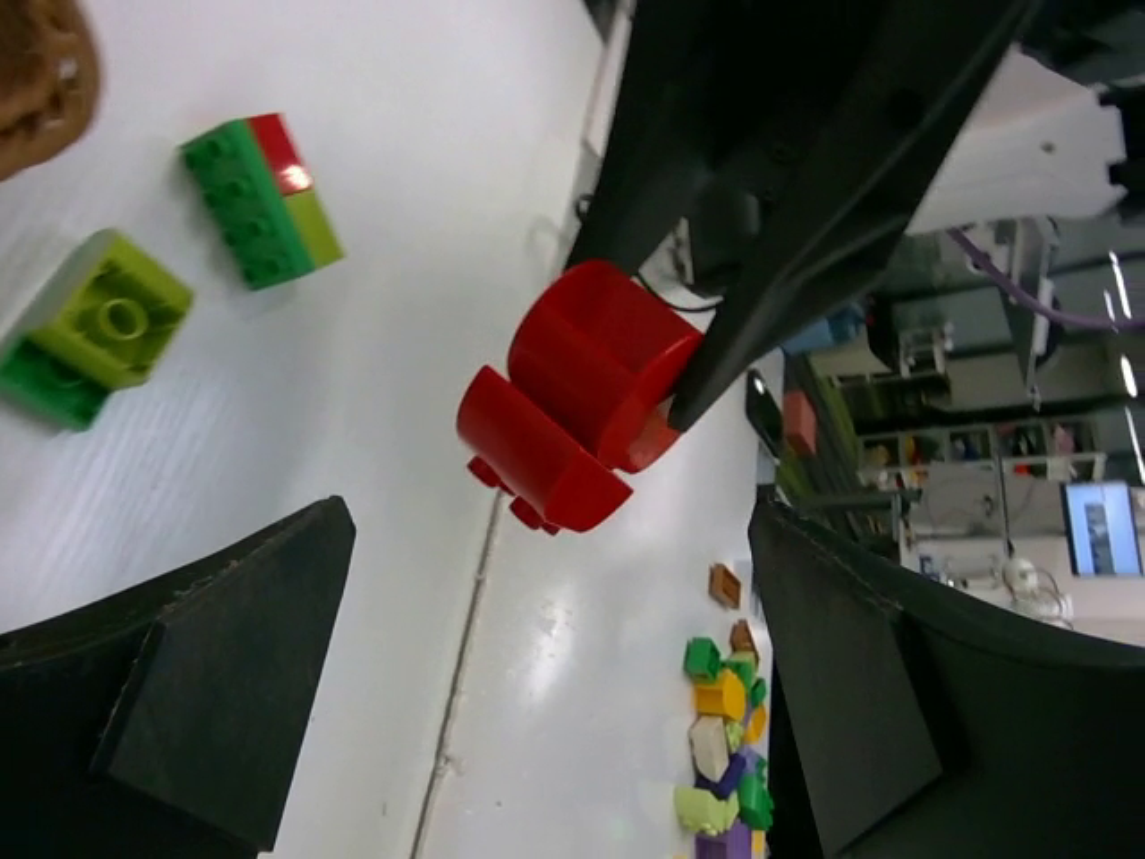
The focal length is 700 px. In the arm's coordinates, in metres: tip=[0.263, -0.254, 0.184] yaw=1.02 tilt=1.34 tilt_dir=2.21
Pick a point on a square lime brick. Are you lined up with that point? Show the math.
Square lime brick: pixel (110, 312)
Going straight down, the gripper lands at: (119, 559)
Offset right in the image ≈ -0.027 m
Offset up in the image ≈ 0.076 m
Image right, in the arm's axes = (cos(yaw), sin(yaw)) = (cos(1.02), sin(1.02)) = (0.523, 0.852)
Image up, in the arm's axes = (-sin(yaw), cos(yaw)) = (-0.852, 0.523)
Move = offset right · image right + offset up · image up = -0.027 · (0.523, 0.852) + 0.076 · (-0.852, 0.523) = (-0.079, 0.017) m
New position = tip + move = (0.263, -0.254) + (-0.079, 0.017) = (0.184, -0.237) m
Distance to move = √((-0.079)² + 0.017²) = 0.081 m
Lined up (within 0.02 m)? 0.081 ≥ 0.02, so no
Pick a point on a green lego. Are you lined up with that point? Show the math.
Green lego: pixel (49, 389)
Going straight down, the gripper lands at: (119, 559)
Offset right in the image ≈ -0.034 m
Offset up in the image ≈ 0.050 m
Image right, in the arm's axes = (cos(yaw), sin(yaw)) = (cos(1.02), sin(1.02)) = (0.523, 0.852)
Image up, in the arm's axes = (-sin(yaw), cos(yaw)) = (-0.852, 0.523)
Move = offset right · image right + offset up · image up = -0.034 · (0.523, 0.852) + 0.050 · (-0.852, 0.523) = (-0.060, -0.003) m
New position = tip + move = (0.263, -0.254) + (-0.060, -0.003) = (0.203, -0.257) m
Distance to move = √((-0.060)² + (-0.003)²) = 0.060 m
Lined up (within 0.02 m)? 0.060 ≥ 0.02, so no
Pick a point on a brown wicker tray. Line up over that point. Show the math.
Brown wicker tray: pixel (49, 63)
Going straight down, the gripper lands at: (119, 559)
Offset right in the image ≈ -0.067 m
Offset up in the image ≈ 0.124 m
Image right, in the arm's axes = (cos(yaw), sin(yaw)) = (cos(1.02), sin(1.02)) = (0.523, 0.852)
Image up, in the arm's axes = (-sin(yaw), cos(yaw)) = (-0.852, 0.523)
Move = offset right · image right + offset up · image up = -0.067 · (0.523, 0.852) + 0.124 · (-0.852, 0.523) = (-0.141, 0.008) m
New position = tip + move = (0.263, -0.254) + (-0.141, 0.008) = (0.122, -0.246) m
Distance to move = √((-0.141)² + 0.008²) = 0.141 m
Lined up before moving (within 0.02 m)? 0.141 ≥ 0.02, so no
